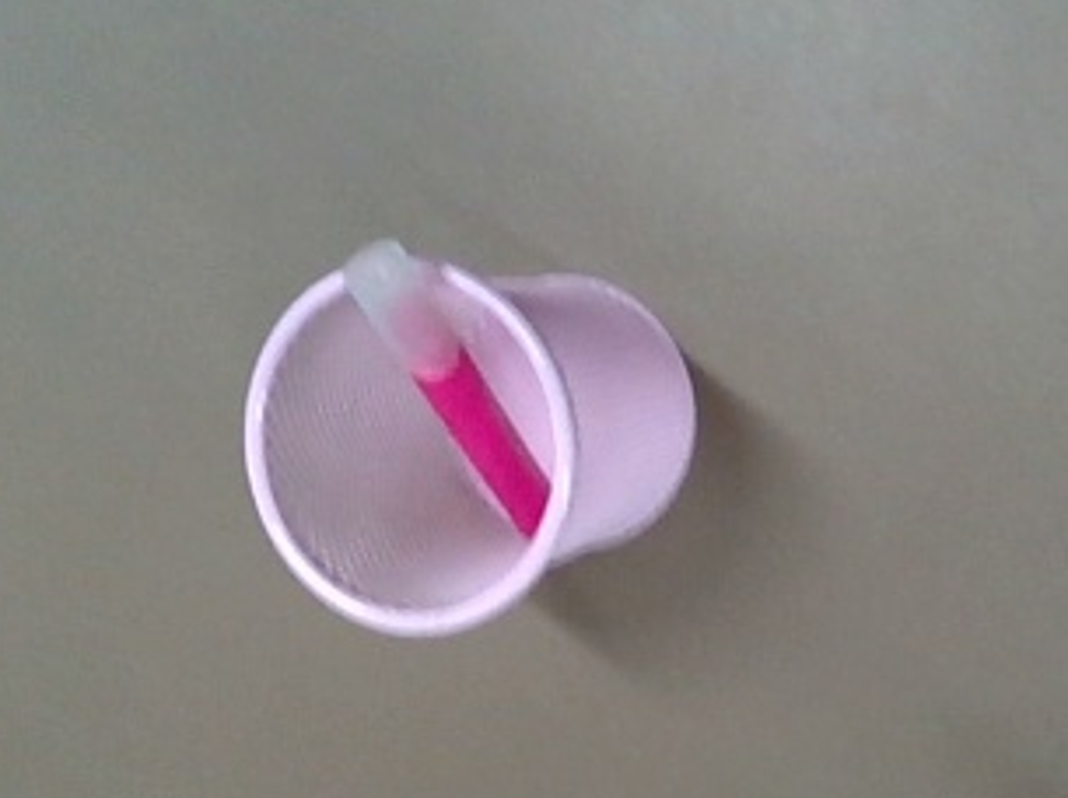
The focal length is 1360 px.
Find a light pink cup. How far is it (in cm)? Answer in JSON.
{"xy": [372, 502], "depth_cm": 37.0}
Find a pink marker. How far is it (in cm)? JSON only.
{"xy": [386, 281], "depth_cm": 30.9}
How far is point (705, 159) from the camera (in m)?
0.39
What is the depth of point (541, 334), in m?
0.31
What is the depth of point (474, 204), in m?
0.41
